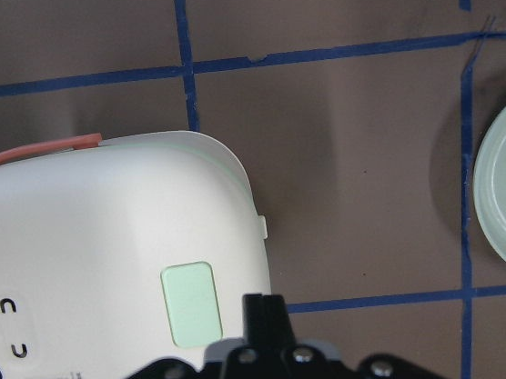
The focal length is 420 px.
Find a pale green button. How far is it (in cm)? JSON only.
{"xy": [187, 284], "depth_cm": 20.8}
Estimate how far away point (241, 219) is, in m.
0.22
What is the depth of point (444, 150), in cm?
37.9
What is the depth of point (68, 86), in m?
0.38
